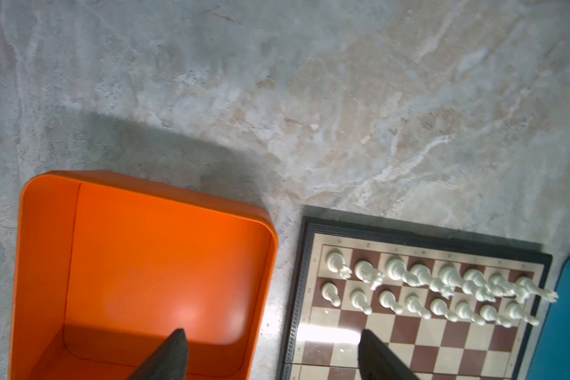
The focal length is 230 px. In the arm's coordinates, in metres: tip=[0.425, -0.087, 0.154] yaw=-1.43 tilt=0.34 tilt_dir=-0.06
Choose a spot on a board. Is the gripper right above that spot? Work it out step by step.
Board: pixel (465, 358)
Going straight down, the gripper lands at: (260, 242)
Offset right in the image ~ 0.236 m
Offset up in the image ~ -0.130 m
Image right, in the arm's axes = (cos(yaw), sin(yaw)) = (cos(-1.43), sin(-1.43)) = (0.140, -0.990)
Image up, in the arm's axes = (-sin(yaw), cos(yaw)) = (0.990, 0.140)
Move = offset right * image right + offset up * image up = 0.236 * (0.140, -0.990) + (-0.130) * (0.990, 0.140) = (-0.096, -0.252) m
New position = tip + move = (0.425, -0.087) + (-0.096, -0.252) = (0.329, -0.339) m
Length of the move = sqrt((-0.096)**2 + (-0.252)**2) = 0.270 m
Lined up (within 0.02 m)? 0.270 >= 0.02, so no
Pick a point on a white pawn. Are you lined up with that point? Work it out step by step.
White pawn: pixel (329, 290)
Going straight down, the gripper lands at: (260, 242)
Offset right in the image ~ 0.067 m
Offset up in the image ~ -0.041 m
Image right, in the arm's axes = (cos(yaw), sin(yaw)) = (cos(-1.43), sin(-1.43)) = (0.140, -0.990)
Image up, in the arm's axes = (-sin(yaw), cos(yaw)) = (0.990, 0.140)
Move = offset right * image right + offset up * image up = 0.067 * (0.140, -0.990) + (-0.041) * (0.990, 0.140) = (-0.031, -0.072) m
New position = tip + move = (0.425, -0.087) + (-0.031, -0.072) = (0.394, -0.159) m
Length of the move = sqrt((-0.031)**2 + (-0.072)**2) = 0.078 m
Lined up (within 0.02 m)? 0.078 >= 0.02, so no
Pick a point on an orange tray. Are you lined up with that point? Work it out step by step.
Orange tray: pixel (142, 259)
Going straight down, the gripper lands at: (260, 242)
Offset right in the image ~ -0.116 m
Offset up in the image ~ -0.013 m
Image right, in the arm's axes = (cos(yaw), sin(yaw)) = (cos(-1.43), sin(-1.43)) = (0.140, -0.990)
Image up, in the arm's axes = (-sin(yaw), cos(yaw)) = (0.990, 0.140)
Move = offset right * image right + offset up * image up = -0.116 * (0.140, -0.990) + (-0.013) * (0.990, 0.140) = (-0.029, 0.113) m
New position = tip + move = (0.425, -0.087) + (-0.029, 0.113) = (0.396, 0.026) m
Length of the move = sqrt((-0.029)**2 + 0.113**2) = 0.117 m
Lined up (within 0.02 m)? 0.117 >= 0.02, so no
